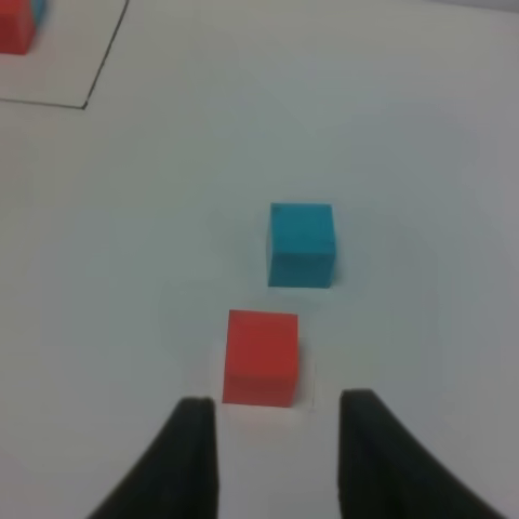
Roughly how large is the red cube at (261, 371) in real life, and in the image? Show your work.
Real span ≈ 5.4 cm
Edge pixels: (259, 405), (265, 312)
Span in pixels = sqrt((265 - 259)^2 + (405 - 312)^2) = 93 px
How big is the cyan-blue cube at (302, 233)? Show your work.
Real span ≈ 5.5 cm
Edge pixels: (302, 203), (302, 287)
Span in pixels = 287 - 203 = 84 px
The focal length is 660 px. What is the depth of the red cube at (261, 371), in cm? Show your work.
Distance from the camera = focal length * real span / span in pixels = 660 * 5.4 / 93 = 38.3 cm
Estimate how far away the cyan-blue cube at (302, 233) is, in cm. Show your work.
Distance from the camera = focal length * real span / span in pixels = 660 * 5.5 / 84 = 43.2 cm
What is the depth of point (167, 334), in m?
0.409
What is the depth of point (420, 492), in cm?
8.3
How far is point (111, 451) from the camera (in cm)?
36.1
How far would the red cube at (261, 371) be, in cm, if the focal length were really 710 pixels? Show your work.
Distance from the camera = focal length * real span / span in pixels = 710 * 5.4 / 93 = 41.2 cm
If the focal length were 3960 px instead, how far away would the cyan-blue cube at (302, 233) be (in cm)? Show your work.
Distance from the camera = focal length * real span / span in pixels = 3960 * 5.5 / 84 = 259.3 cm
